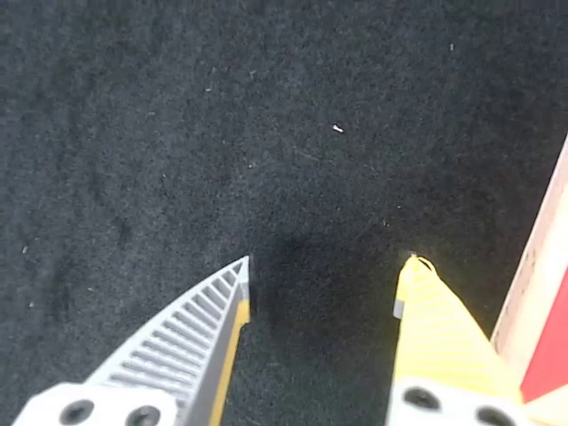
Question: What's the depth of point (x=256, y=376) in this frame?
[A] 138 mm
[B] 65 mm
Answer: A

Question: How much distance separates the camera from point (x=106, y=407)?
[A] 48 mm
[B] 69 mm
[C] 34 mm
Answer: B

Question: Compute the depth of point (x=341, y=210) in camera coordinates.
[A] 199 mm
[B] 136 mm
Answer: B

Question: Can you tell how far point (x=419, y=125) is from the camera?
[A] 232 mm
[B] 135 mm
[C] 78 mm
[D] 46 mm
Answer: B

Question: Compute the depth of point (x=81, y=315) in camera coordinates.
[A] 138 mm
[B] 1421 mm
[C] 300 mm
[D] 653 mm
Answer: A

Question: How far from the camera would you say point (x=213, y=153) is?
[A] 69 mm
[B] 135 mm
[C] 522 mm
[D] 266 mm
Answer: B

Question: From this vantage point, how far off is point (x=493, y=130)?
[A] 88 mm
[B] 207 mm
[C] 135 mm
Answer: C

